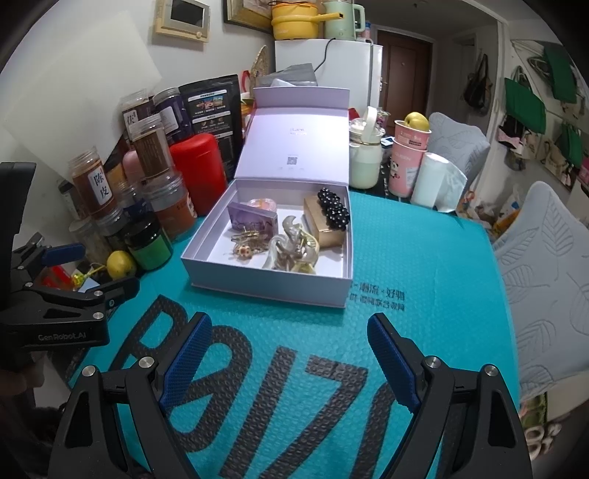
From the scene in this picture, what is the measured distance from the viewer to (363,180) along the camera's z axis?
483 mm

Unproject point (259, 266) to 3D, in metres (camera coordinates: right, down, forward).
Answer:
(-0.045, 0.022, 0.337)

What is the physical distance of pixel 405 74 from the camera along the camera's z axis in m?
2.366

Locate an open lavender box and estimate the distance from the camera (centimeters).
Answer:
(268,290), 28.6 centimeters

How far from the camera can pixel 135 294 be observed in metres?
0.153

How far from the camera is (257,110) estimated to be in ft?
1.549

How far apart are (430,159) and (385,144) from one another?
23.9 cm

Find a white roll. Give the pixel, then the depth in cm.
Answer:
[430, 181], 41.1 cm

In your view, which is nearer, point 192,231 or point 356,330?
point 356,330

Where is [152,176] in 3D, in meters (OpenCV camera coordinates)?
(-0.231, -0.126, 0.317)

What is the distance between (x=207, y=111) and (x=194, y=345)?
49.0cm

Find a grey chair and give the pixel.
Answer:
(544, 287)

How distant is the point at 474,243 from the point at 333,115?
0.416m

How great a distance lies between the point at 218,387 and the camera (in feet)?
0.694

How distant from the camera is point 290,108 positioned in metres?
0.463

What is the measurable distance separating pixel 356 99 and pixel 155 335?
1.151 m

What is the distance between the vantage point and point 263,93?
0.440m

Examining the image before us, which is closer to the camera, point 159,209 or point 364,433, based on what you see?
point 364,433

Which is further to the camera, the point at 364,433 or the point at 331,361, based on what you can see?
the point at 331,361

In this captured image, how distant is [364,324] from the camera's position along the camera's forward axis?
265 mm

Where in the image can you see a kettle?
(366, 158)
